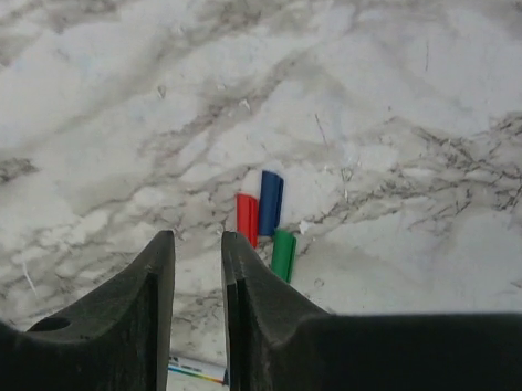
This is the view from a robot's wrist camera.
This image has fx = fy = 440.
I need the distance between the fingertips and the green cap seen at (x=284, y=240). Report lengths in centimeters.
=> 13.4 centimetres
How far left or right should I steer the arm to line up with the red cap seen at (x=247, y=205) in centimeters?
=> right: 2.6 centimetres
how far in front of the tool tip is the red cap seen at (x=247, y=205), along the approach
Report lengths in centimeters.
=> 8.6 centimetres
